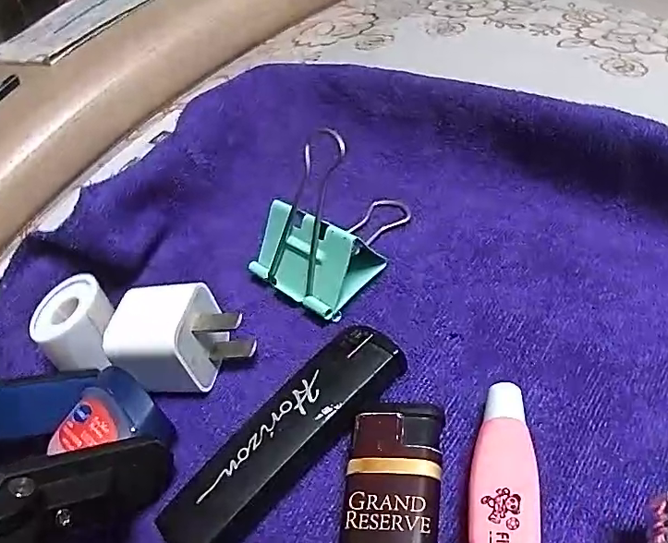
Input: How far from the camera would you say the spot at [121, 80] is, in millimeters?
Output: 335 millimeters
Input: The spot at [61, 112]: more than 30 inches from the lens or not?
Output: No
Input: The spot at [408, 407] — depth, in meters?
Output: 0.136 meters
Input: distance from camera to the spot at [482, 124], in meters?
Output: 0.197 meters
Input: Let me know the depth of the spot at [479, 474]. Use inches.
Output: 4.6 inches
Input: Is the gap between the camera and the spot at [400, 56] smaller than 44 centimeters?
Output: Yes
